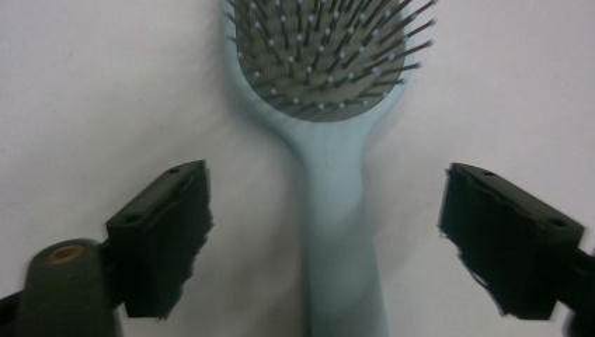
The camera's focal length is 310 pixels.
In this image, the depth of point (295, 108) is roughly 10.8 centimetres.
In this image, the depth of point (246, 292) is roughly 12.2 centimetres.
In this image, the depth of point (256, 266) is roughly 12.3 centimetres.
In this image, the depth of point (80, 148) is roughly 12.3 centimetres.
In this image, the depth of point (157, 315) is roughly 6.9 centimetres.
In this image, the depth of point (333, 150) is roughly 10.9 centimetres.
